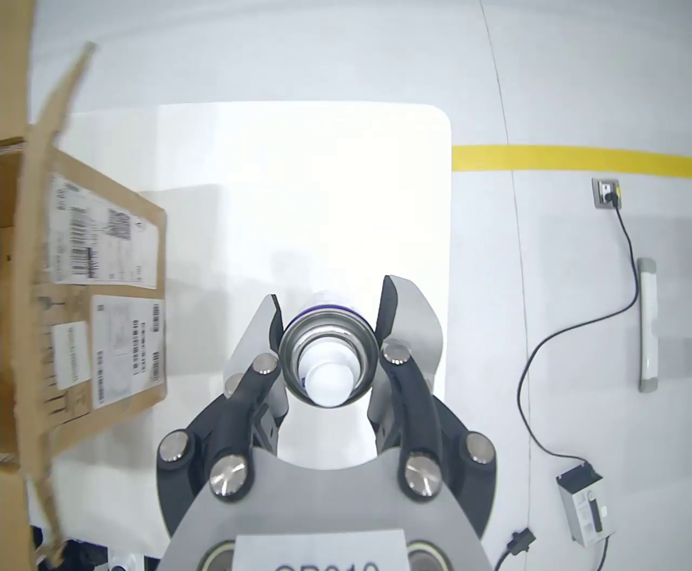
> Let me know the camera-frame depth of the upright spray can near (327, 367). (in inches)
It's 3.4 in away.
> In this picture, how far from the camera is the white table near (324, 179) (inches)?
12.3 in, roughly.
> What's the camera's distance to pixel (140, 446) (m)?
It's about 0.300 m away.
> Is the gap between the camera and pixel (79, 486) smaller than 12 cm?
No.
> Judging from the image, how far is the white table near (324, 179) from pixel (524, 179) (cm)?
approx 90.6 cm
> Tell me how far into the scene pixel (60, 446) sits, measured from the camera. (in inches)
Roughly 6.8 in.
